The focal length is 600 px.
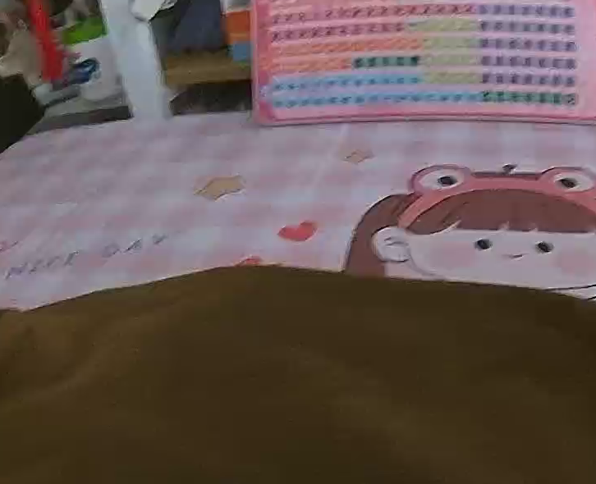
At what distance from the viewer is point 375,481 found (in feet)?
0.686

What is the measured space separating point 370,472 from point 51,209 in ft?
1.320

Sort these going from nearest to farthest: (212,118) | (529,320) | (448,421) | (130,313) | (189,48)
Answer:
(448,421) < (529,320) < (130,313) < (212,118) < (189,48)

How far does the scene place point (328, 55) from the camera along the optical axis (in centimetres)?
53.4

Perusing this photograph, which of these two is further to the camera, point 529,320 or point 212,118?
point 212,118

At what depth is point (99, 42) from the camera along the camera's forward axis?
2.261 ft

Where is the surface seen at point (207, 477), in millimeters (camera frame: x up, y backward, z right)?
(-89, -221, -36)

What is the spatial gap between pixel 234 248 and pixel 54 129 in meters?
0.421

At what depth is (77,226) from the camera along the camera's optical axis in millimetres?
470

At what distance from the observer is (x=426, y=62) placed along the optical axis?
20.20 inches

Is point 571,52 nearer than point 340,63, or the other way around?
point 571,52

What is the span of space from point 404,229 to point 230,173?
16.8cm

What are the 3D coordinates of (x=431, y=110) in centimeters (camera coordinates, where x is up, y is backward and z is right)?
(11.7, -51.8, 11.3)

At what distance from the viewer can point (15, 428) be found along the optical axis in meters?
0.251

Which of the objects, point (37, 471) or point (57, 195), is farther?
point (57, 195)

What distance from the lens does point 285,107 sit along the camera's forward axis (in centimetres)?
55.1

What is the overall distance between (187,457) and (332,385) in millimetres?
67

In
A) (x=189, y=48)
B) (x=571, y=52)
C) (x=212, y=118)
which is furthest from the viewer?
(x=189, y=48)

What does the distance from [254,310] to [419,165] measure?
216 millimetres

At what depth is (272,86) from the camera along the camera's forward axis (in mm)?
551

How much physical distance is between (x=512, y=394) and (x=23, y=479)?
21.1 centimetres

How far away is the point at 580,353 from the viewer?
24.3cm

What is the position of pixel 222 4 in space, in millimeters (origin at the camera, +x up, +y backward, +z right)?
(241, -581, -79)
